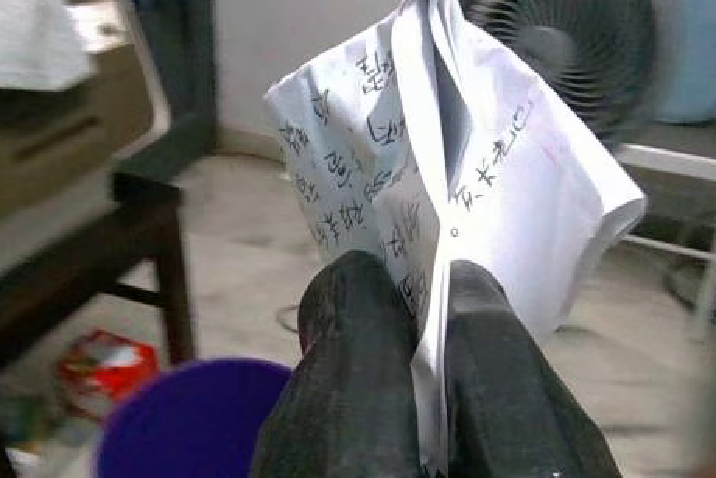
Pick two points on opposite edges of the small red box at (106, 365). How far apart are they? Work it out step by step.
Physical size ≈ 14.7 cm
Edges: (64, 402), (135, 341)
Size in the image = √((135 - 64)² + (402 - 341)²) = 94 px
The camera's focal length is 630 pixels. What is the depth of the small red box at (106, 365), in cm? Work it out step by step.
Depth = focal length · physical size / size in the image = 630 · 14.7 / 94 = 98.5 cm
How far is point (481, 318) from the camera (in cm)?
7.1
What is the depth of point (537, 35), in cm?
65.3
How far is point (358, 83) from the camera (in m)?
0.099
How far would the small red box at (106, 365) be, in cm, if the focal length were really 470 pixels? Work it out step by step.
Depth = focal length · physical size / size in the image = 470 · 14.7 / 94 = 73.5 cm
